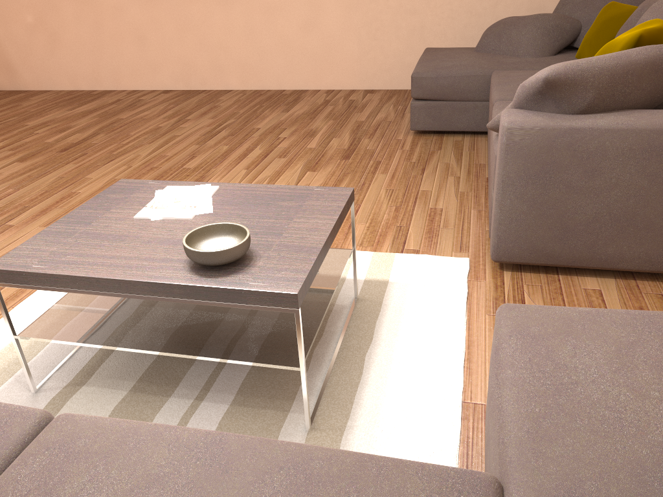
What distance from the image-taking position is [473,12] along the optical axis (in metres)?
6.07

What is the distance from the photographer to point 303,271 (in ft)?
5.95

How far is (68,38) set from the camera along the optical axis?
7267 millimetres

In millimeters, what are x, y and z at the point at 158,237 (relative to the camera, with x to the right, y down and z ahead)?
(-630, -39, 2089)

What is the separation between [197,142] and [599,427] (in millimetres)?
4542

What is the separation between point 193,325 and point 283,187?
73cm

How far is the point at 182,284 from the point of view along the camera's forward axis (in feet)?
5.85

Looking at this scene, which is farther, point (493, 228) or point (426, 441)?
point (493, 228)

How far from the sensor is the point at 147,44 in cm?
707

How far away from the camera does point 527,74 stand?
166 inches

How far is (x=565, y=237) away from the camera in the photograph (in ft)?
8.72

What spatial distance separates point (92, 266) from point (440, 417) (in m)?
1.28

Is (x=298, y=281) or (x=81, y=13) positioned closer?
(x=298, y=281)

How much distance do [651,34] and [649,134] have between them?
2.41ft

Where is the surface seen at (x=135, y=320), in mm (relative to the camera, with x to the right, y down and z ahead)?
(-730, 267, 2140)

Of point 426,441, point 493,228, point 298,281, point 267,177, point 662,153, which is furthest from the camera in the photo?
point 267,177

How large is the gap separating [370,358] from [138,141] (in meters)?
3.82

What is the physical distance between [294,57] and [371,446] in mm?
5663

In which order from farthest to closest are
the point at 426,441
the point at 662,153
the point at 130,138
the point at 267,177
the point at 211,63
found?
the point at 211,63 > the point at 130,138 > the point at 267,177 > the point at 662,153 > the point at 426,441

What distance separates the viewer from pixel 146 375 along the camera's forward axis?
2.26 m

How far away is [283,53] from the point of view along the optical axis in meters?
6.73

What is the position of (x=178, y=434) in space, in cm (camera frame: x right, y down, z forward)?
(-33, 40, 122)

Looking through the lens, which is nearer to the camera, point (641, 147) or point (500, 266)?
point (641, 147)
